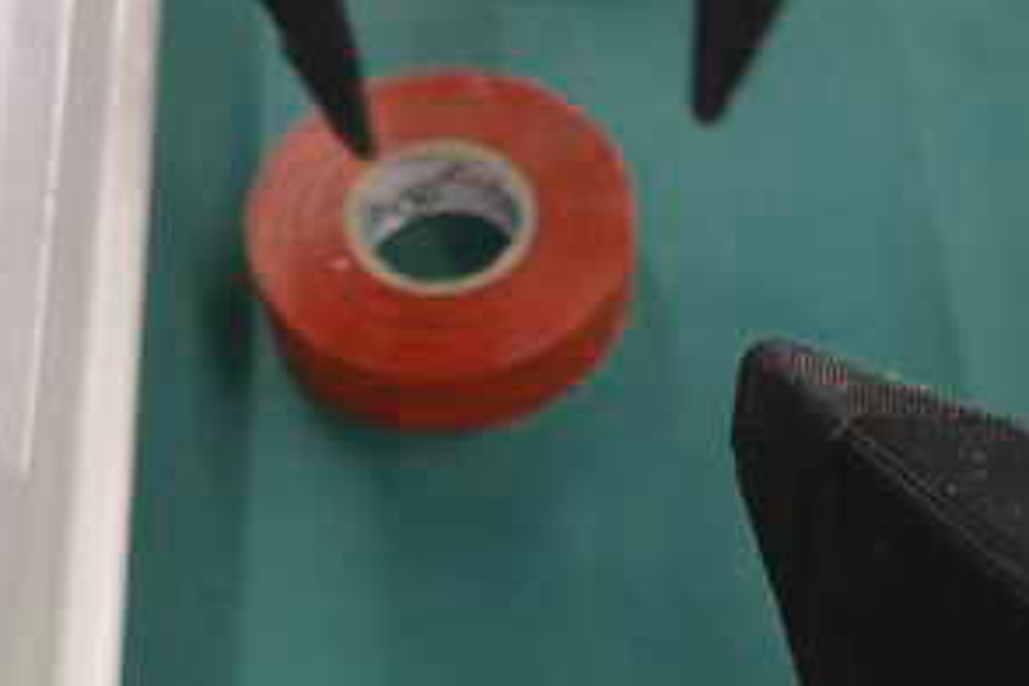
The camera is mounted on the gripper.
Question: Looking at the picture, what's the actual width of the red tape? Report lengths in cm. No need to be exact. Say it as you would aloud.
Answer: seven centimetres

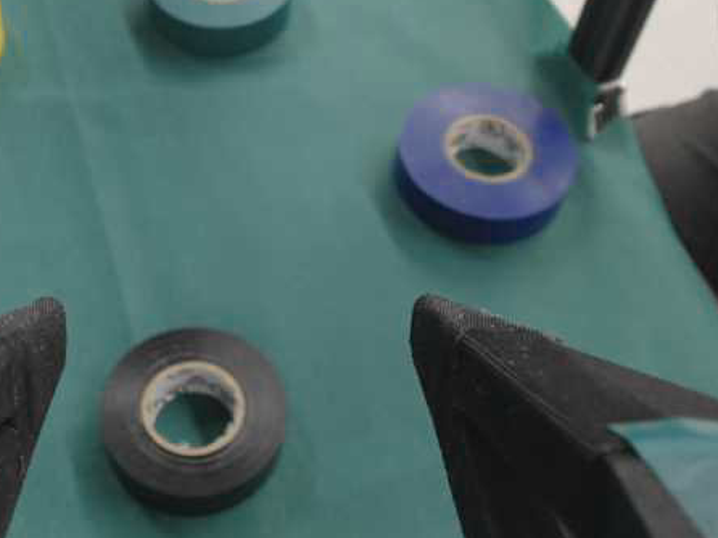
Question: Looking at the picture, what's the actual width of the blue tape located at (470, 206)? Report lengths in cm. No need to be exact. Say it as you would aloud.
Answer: seven centimetres

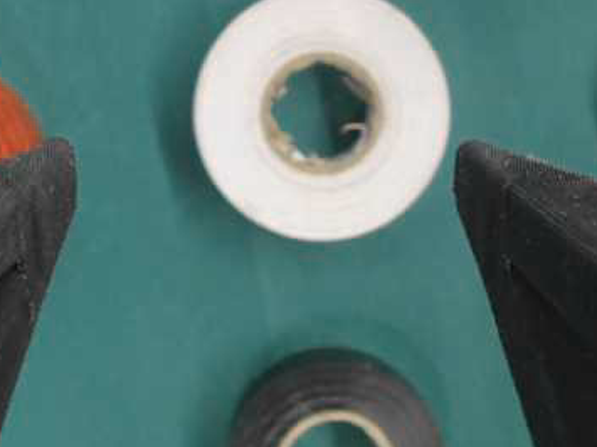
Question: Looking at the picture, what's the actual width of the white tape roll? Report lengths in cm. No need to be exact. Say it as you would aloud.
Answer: eight centimetres

